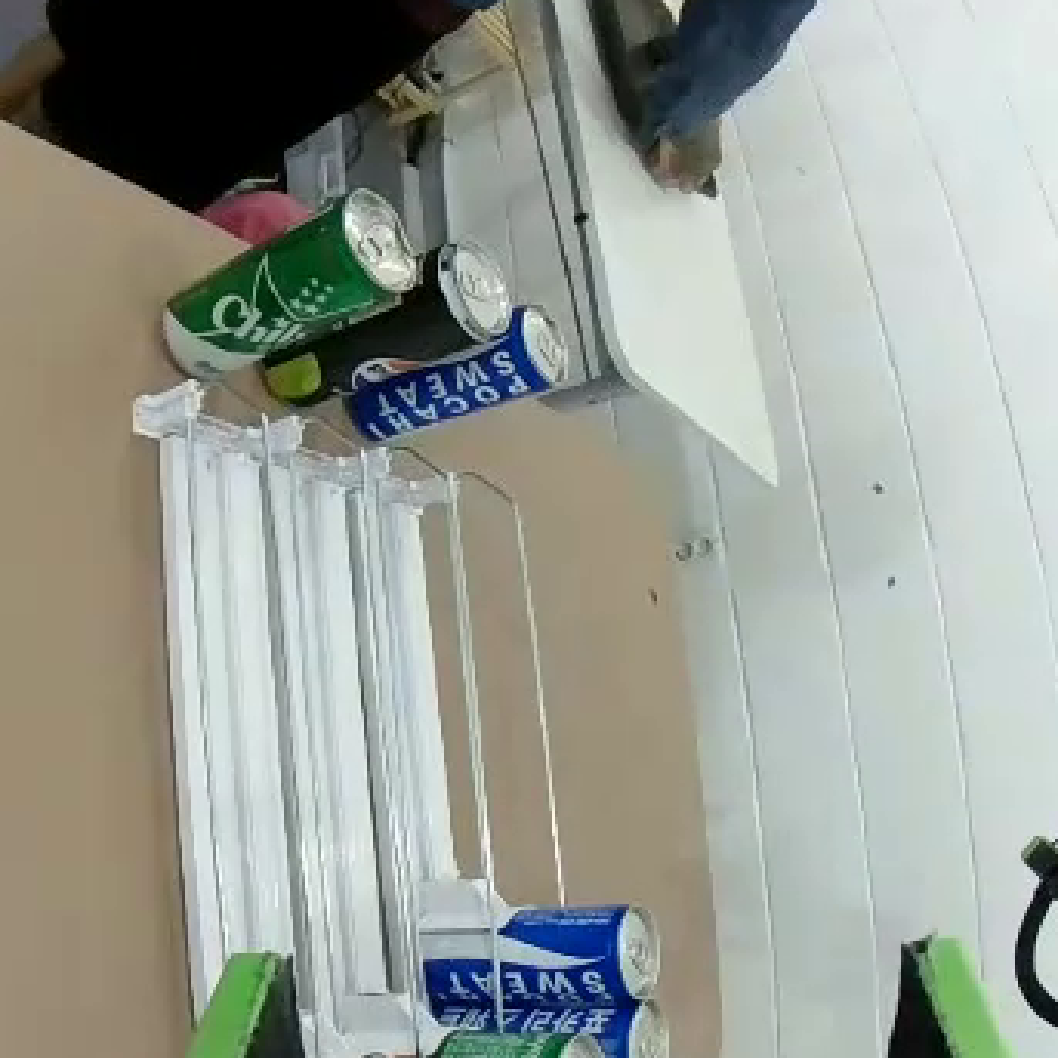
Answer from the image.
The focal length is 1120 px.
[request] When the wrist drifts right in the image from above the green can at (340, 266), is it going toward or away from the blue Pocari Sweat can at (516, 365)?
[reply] Toward.
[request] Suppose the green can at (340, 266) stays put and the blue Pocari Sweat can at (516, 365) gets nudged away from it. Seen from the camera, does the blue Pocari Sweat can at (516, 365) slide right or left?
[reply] Right.
